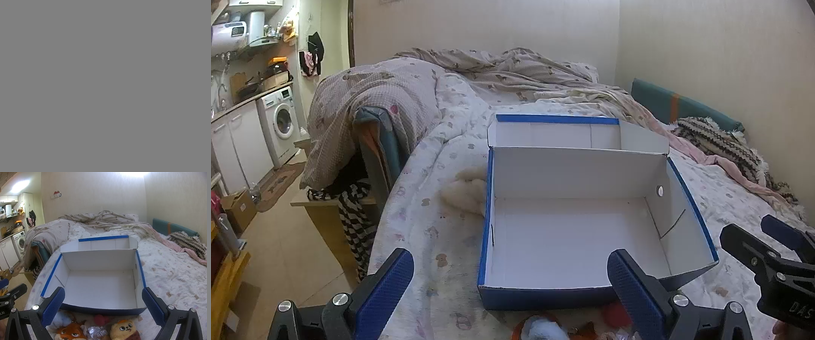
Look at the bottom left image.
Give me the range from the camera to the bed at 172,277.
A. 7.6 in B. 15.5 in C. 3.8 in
B.
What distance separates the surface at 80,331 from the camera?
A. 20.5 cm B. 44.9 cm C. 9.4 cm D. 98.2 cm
A.
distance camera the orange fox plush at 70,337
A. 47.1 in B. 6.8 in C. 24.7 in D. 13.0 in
B.
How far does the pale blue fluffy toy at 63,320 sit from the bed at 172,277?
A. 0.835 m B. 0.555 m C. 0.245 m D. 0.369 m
B.
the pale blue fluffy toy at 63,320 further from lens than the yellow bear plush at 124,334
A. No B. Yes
B.
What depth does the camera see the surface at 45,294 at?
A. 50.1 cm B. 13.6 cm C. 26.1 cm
C.
